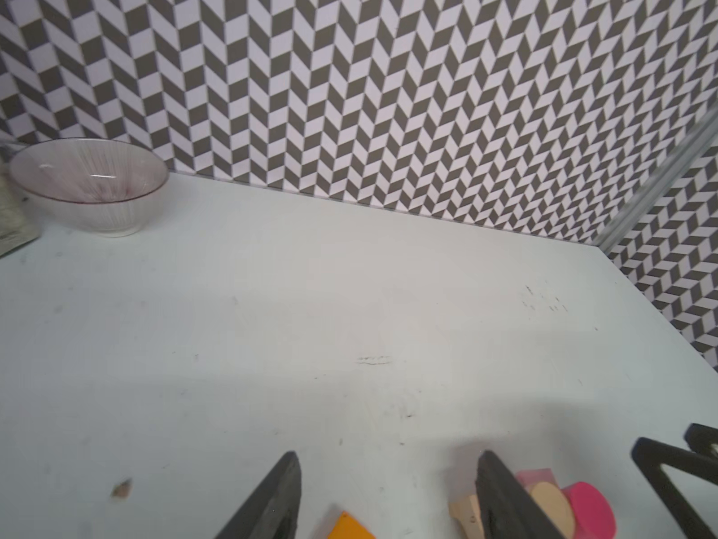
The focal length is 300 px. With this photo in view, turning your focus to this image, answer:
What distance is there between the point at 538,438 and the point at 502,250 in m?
0.337

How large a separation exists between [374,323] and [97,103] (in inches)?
16.92

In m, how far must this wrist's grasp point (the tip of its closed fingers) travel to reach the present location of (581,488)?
0.168

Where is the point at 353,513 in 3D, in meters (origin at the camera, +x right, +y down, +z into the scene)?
(-0.004, 0.168, 0.209)

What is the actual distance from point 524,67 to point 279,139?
381mm

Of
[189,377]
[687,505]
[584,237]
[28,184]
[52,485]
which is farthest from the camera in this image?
[584,237]

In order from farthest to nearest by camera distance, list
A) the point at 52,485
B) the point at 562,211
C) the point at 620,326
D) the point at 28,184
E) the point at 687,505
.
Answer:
the point at 562,211 > the point at 620,326 > the point at 28,184 > the point at 52,485 > the point at 687,505

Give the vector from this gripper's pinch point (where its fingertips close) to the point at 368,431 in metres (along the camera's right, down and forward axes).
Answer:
(0.002, 0.075, 0.165)

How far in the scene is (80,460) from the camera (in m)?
0.204

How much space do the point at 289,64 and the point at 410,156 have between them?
21.7 centimetres

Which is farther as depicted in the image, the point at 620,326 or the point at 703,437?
the point at 620,326

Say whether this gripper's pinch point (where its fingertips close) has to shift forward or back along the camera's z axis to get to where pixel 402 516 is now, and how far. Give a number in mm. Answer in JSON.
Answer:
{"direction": "forward", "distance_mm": 124}

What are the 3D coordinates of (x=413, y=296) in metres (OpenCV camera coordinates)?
(0.077, 0.035, 0.397)

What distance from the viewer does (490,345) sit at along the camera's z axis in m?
0.366

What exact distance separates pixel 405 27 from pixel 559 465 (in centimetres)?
51.3

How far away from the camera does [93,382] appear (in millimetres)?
239

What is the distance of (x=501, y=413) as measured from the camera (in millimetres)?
298

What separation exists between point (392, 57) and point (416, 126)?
0.317ft

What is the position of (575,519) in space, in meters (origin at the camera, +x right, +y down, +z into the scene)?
(0.128, 0.138, 0.157)

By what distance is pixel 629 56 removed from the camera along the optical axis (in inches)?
18.58

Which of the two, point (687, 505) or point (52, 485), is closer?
point (687, 505)

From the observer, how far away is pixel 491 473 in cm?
7.4

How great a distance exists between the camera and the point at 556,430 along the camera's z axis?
0.296 m

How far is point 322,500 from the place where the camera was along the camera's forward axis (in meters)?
0.211

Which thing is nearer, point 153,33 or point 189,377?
point 189,377

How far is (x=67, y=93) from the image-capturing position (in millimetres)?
415

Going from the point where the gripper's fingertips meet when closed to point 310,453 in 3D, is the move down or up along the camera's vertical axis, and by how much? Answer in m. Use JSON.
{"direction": "down", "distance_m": 0.079}
